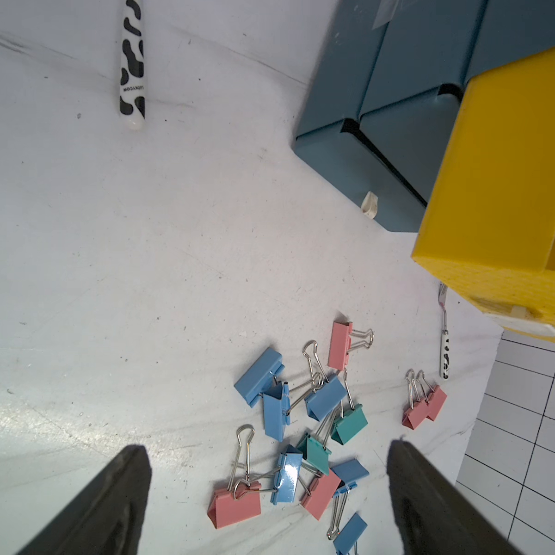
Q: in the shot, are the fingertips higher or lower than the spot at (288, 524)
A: higher
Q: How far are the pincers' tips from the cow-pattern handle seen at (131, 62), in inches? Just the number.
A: 9.0
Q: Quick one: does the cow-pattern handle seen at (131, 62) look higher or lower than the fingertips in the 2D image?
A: higher
